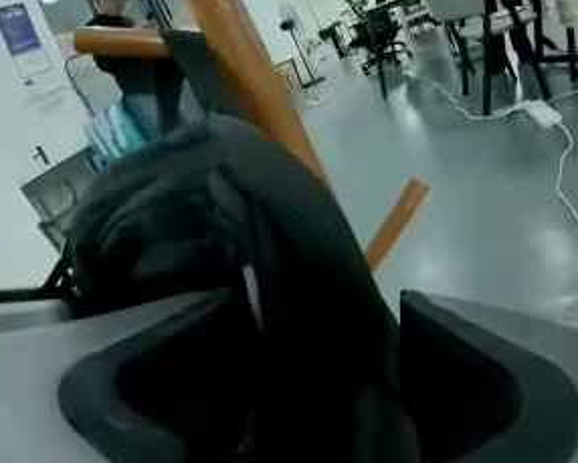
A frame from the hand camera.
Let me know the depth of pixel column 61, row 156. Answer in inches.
about 83.2 inches
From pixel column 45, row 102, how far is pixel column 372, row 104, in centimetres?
about 276.1 centimetres
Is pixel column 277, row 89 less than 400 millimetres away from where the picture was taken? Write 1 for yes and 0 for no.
1
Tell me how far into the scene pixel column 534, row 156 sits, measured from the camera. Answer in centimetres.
about 98.4 centimetres
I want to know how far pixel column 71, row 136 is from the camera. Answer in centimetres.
about 218.0 centimetres
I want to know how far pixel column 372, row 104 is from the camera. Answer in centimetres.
about 237.1 centimetres
